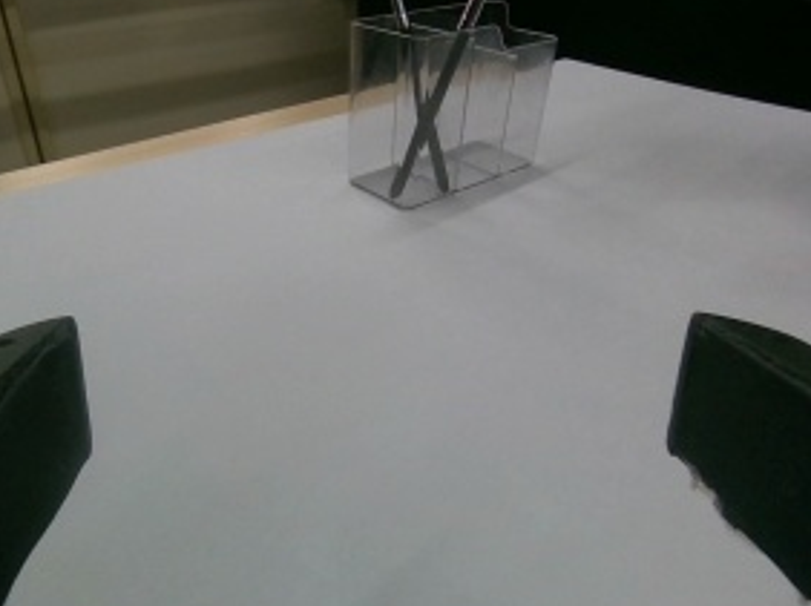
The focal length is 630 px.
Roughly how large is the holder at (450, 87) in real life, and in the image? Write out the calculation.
Physical size ≈ 12.1 cm
Edge pixels: (452, 7), (452, 190)
Size in the image = 190 − 7 = 183 px
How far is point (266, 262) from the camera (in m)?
0.330
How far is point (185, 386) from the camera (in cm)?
25.1
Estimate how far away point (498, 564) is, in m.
0.185
